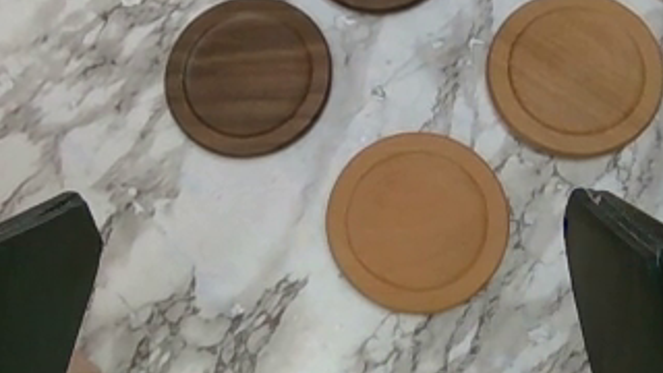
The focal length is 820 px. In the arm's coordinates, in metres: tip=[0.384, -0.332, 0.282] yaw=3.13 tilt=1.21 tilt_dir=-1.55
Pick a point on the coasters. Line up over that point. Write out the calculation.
Coasters: at (417, 220)
Where the gripper would land: (393, 322)
Error right in the picture ≈ 0.013 m
Error up in the picture ≈ 0.048 m
Picture right, in the arm's axes = (cos(yaw), sin(yaw)) = (cos(3.13), sin(3.13)) = (-1.000, 0.012)
Picture up, in the arm's axes = (-sin(yaw), cos(yaw)) = (-0.012, -1.000)
Move = error right * picture right + error up * picture up = 0.013 * (-1.000, 0.012) + 0.048 * (-0.012, -1.000) = (-0.014, -0.048) m
New position = tip + move = (0.384, -0.332) + (-0.014, -0.048) = (0.370, -0.380) m
Length of the move = sqrt((-0.014)^2 + (-0.048)^2) = 0.050 m
Lined up already (within 0.02 m)? 0.050 >= 0.02, so no
